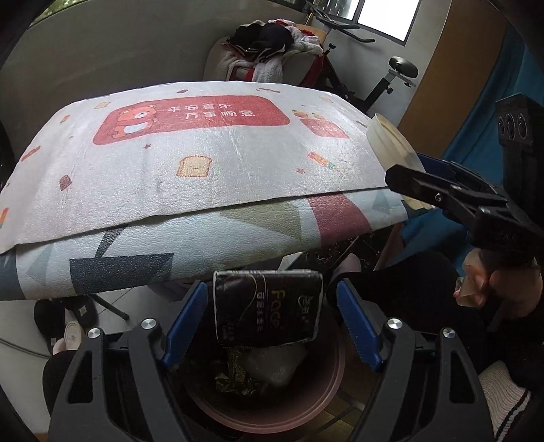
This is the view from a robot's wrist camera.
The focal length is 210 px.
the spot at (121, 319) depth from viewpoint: 19.4in.
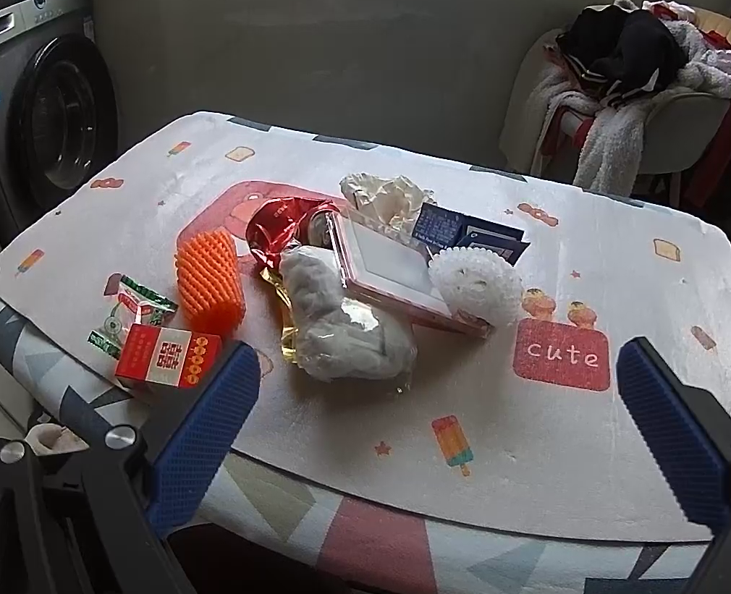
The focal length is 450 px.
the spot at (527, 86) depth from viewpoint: 45.1in.
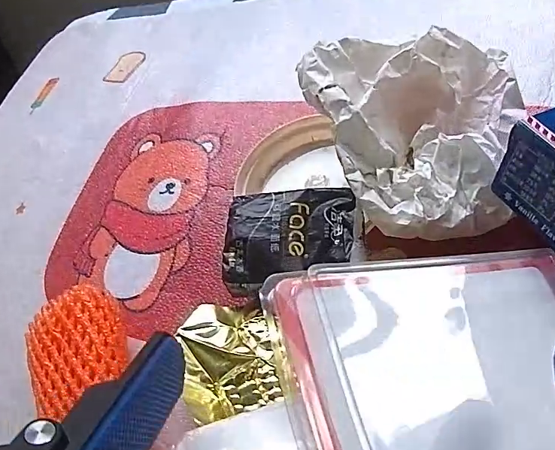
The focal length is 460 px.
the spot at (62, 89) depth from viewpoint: 17.4in.
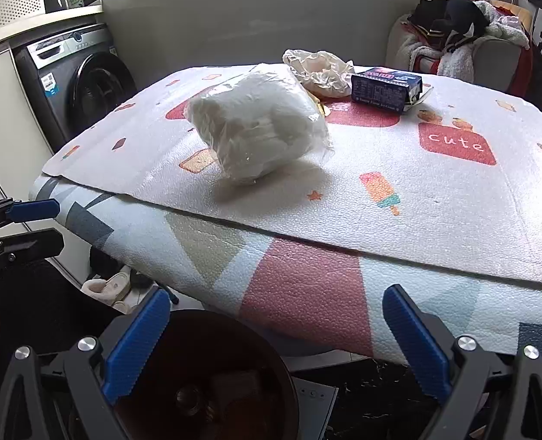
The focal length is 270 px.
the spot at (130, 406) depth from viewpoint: 10.9in.
